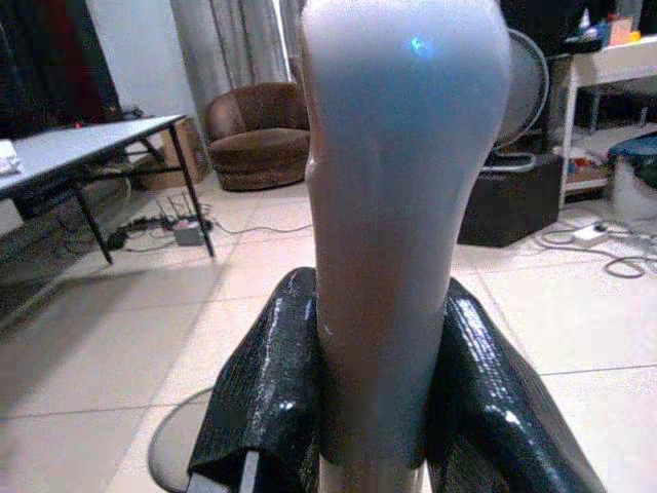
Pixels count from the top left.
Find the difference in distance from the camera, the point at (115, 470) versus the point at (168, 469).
The point at (115, 470) is 20.1 cm farther back.
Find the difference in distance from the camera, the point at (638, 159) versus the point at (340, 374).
The point at (638, 159) is 138.1 cm farther back.
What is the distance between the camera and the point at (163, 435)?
75.4 cm.
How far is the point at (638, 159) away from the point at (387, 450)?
Around 177.3 cm, point to point.
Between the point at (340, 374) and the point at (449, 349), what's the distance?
Around 1.9 cm, point to point.
